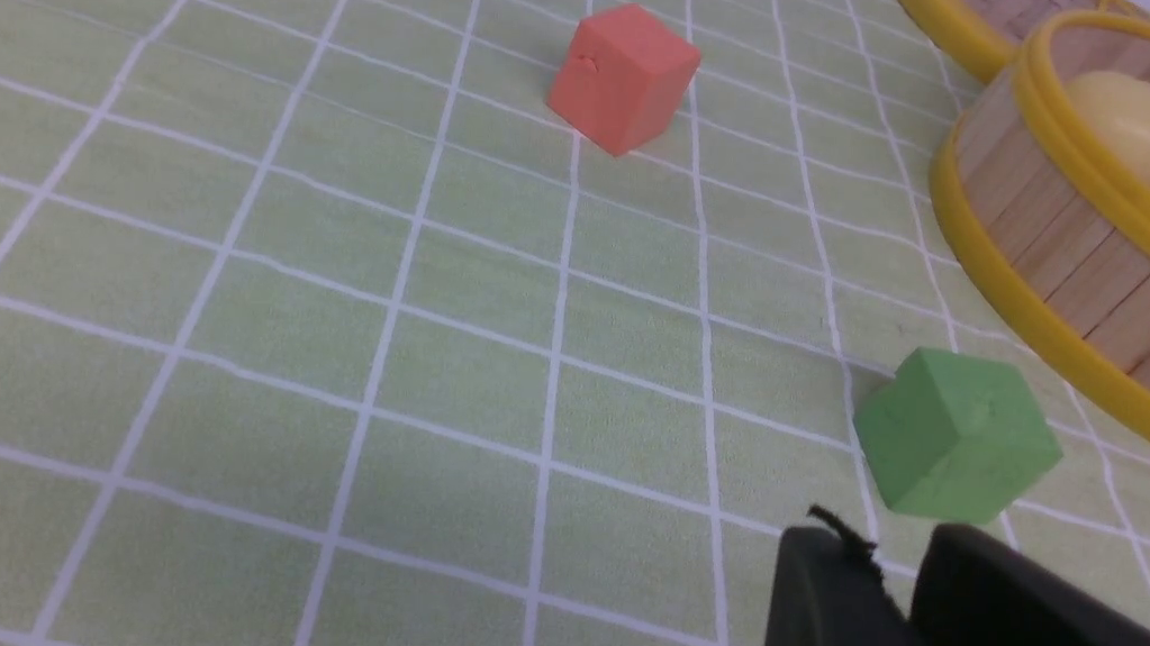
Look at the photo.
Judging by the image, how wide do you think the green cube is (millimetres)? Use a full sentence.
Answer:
The physical width of the green cube comes out to 52 mm.
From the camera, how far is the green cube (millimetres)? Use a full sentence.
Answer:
From the viewpoint of this photo, the green cube is 272 mm away.
